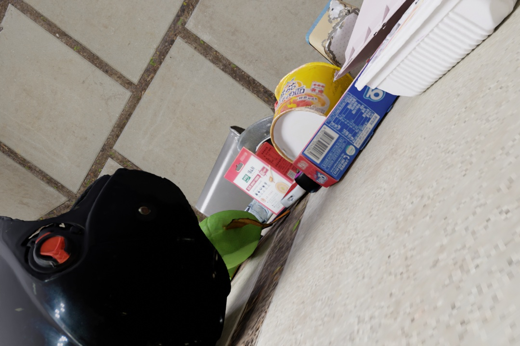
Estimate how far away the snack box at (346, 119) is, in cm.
54.3
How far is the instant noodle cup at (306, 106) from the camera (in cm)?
67.3
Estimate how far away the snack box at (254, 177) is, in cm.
81.2
